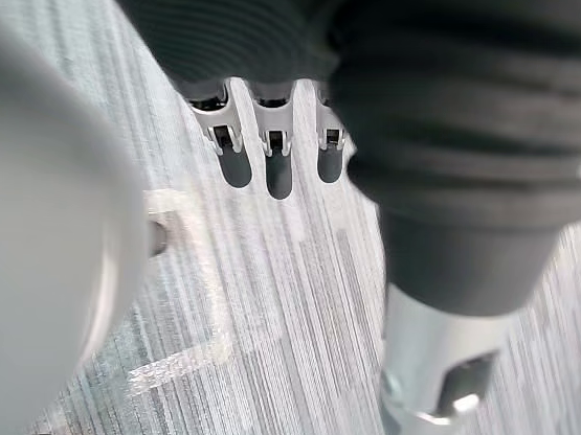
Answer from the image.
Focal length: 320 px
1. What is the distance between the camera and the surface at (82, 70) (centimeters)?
48.1 centimeters.
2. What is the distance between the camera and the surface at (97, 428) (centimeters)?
45.2 centimeters.
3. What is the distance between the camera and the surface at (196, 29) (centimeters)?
6.3 centimeters.
